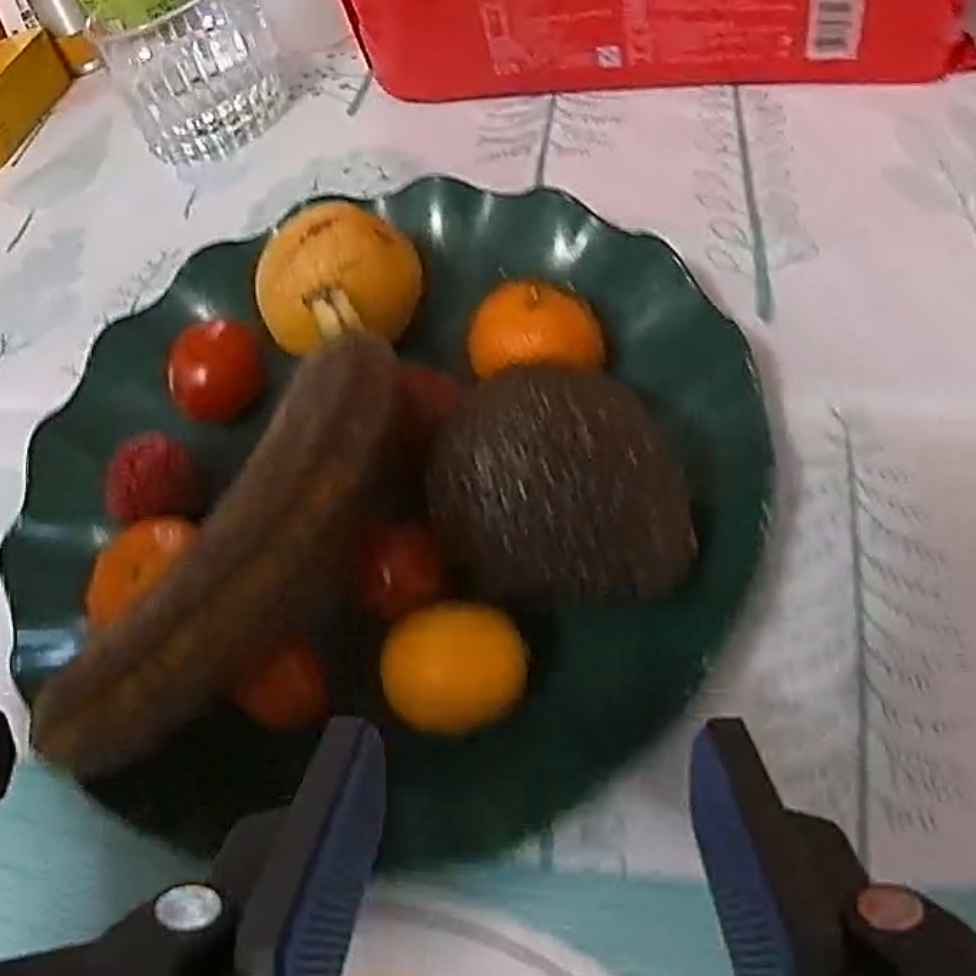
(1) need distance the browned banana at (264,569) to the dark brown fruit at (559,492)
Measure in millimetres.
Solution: They're about 70 millimetres apart.
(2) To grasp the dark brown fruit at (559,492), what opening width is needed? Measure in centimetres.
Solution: roughly 6.3 centimetres
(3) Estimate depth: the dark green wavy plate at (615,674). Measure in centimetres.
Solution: Approximately 22.0 centimetres.
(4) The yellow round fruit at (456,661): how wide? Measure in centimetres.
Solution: Around 3.6 centimetres across.
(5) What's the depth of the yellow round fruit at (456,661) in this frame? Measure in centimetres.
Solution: It's roughly 20.7 centimetres from the lens.
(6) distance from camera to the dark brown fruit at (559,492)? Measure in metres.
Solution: The camera is 0.201 metres from the dark brown fruit at (559,492).
